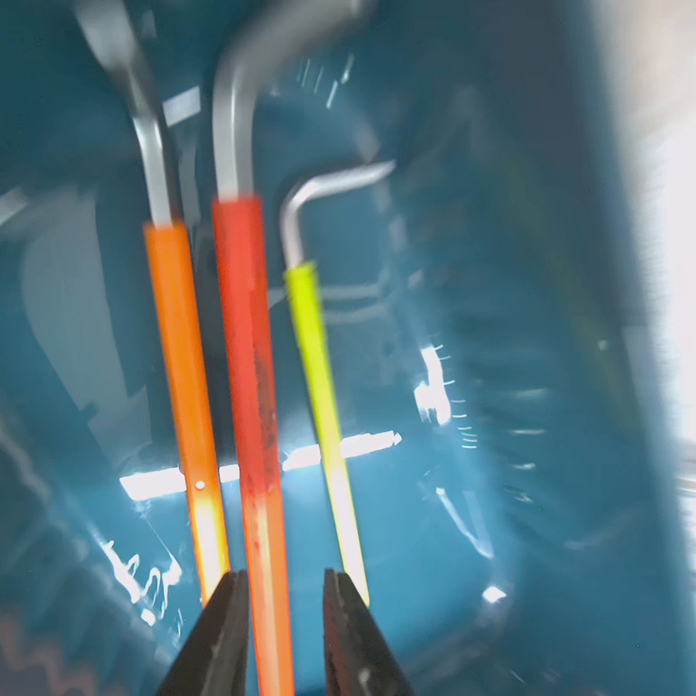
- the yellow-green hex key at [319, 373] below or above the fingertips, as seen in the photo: Above.
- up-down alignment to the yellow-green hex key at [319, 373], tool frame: Up: 2.6 cm.
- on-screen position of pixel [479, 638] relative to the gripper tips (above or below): Below.
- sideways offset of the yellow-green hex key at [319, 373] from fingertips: Right: 0.8 cm.
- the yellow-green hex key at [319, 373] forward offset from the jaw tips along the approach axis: 4.9 cm.
